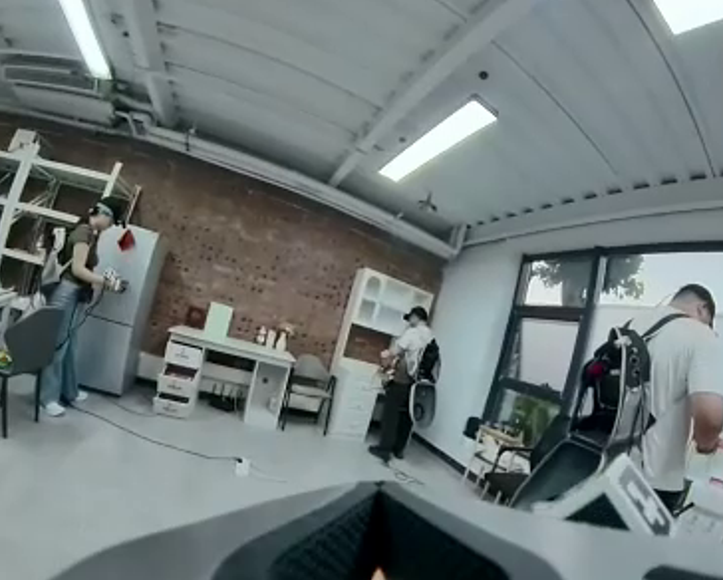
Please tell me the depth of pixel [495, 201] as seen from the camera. 290 cm
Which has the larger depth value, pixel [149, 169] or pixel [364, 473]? Pixel [149, 169]
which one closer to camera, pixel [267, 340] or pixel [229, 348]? Pixel [229, 348]
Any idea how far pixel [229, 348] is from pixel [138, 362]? 101 cm
